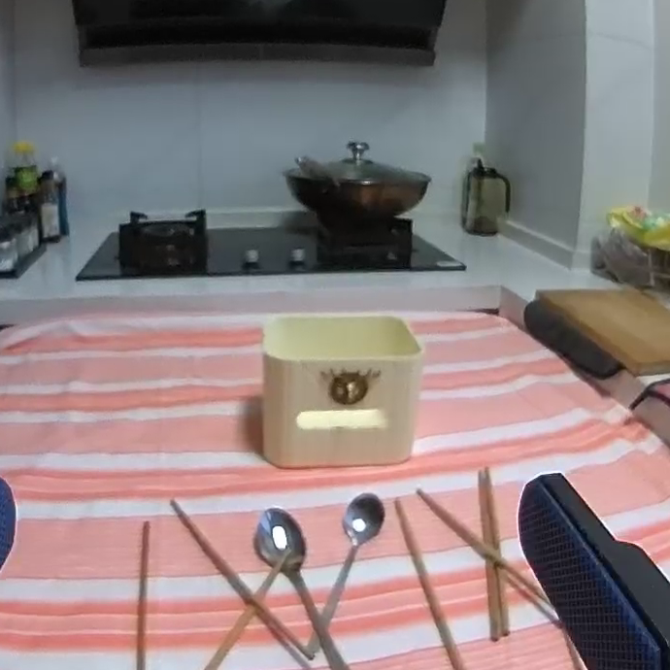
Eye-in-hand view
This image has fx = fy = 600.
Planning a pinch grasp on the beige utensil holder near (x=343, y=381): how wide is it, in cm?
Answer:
~15.8 cm
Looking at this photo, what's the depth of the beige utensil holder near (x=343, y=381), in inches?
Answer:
~22.8 in
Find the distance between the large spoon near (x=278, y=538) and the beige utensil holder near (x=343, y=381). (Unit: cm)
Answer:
~17.2 cm
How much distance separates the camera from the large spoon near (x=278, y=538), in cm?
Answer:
~47.8 cm
